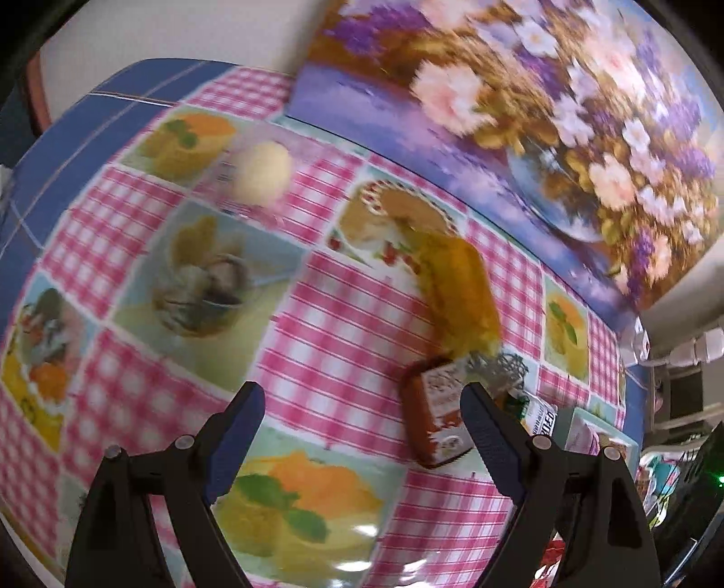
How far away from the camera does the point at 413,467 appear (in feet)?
0.571

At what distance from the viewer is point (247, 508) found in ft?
0.434

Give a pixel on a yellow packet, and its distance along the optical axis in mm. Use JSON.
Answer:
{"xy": [457, 290], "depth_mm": 188}

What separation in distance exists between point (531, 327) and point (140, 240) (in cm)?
37.2

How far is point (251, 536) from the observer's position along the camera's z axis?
125 millimetres

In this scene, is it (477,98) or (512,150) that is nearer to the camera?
(477,98)

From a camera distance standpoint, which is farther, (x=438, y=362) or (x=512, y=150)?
(x=512, y=150)

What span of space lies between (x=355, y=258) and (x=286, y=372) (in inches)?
3.97

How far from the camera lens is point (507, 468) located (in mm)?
68

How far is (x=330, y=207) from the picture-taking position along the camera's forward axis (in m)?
0.222

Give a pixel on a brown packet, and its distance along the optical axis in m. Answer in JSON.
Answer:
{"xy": [437, 416], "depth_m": 0.166}

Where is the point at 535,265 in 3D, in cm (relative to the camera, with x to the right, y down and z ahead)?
(21.4, -5.5, 29.0)

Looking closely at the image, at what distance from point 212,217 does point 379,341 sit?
161 mm

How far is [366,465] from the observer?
16.5cm

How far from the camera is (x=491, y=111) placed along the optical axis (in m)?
0.193

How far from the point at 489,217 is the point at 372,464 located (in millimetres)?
277

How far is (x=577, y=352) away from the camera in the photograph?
0.895 feet

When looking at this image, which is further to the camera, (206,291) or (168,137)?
(168,137)

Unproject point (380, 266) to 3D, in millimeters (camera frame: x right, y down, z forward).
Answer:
(15, -35, 217)
